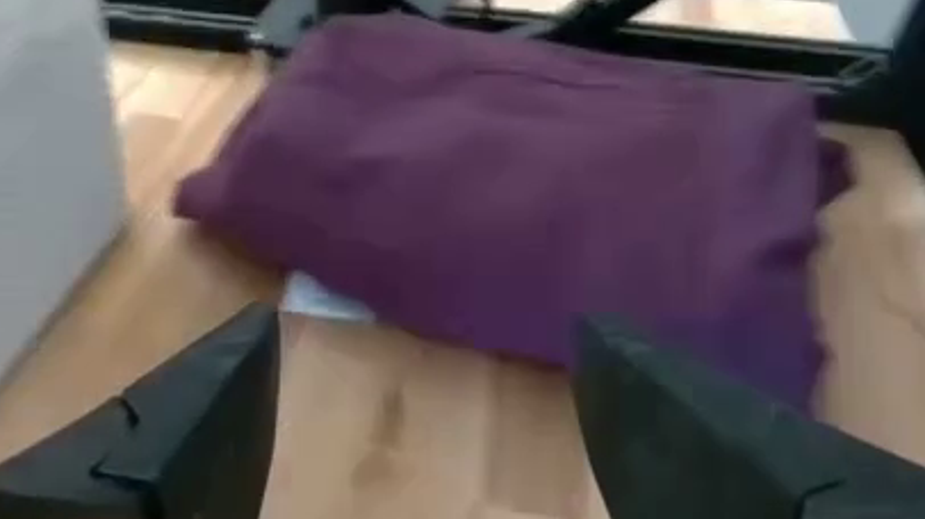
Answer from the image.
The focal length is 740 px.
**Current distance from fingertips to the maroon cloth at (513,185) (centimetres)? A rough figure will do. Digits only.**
24

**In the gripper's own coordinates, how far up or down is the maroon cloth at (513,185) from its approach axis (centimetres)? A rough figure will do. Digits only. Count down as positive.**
5

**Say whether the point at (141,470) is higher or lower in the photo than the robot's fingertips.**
lower

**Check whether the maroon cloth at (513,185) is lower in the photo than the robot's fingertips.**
no

